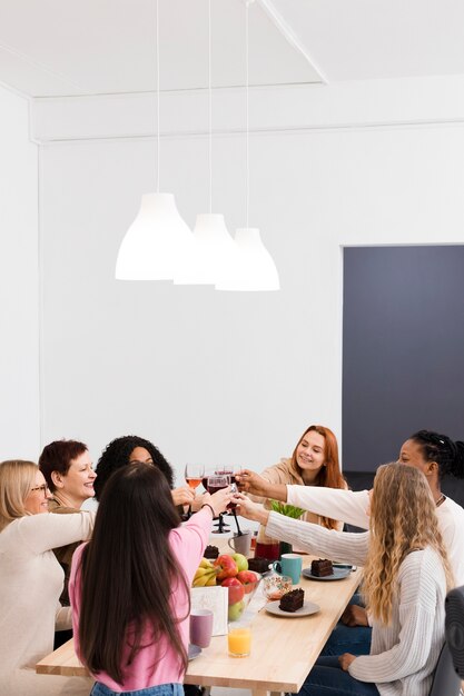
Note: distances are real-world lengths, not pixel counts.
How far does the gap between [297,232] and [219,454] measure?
1299 mm

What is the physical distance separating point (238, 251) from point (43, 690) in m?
1.51

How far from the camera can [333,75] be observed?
192 inches

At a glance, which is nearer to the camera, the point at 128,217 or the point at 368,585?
the point at 368,585

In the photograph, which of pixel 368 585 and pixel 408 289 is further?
pixel 408 289

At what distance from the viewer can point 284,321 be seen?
522cm

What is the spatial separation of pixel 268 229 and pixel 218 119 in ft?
2.18

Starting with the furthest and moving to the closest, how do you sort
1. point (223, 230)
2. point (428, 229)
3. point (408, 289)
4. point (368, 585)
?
point (408, 289) > point (428, 229) > point (223, 230) > point (368, 585)

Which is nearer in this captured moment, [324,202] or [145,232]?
[145,232]

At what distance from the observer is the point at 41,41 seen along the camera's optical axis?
4277 millimetres

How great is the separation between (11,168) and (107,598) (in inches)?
141

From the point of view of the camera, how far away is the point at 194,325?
535 cm

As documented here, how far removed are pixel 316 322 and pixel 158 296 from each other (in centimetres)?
91

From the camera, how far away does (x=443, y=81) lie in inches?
194

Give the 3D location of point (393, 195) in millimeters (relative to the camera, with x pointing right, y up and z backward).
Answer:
(856, 812, -5062)

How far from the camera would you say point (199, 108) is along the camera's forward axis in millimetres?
5266

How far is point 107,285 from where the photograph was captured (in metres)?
5.46

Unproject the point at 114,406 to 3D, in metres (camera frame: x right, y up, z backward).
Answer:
(-0.68, -0.33, -5.46)

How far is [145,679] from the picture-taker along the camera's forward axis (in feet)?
7.11

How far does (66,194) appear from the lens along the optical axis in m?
5.50

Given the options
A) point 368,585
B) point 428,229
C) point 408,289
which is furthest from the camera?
point 408,289

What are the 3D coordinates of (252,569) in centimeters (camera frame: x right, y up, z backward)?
(7, -76, -328)

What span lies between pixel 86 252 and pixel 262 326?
1.12 meters
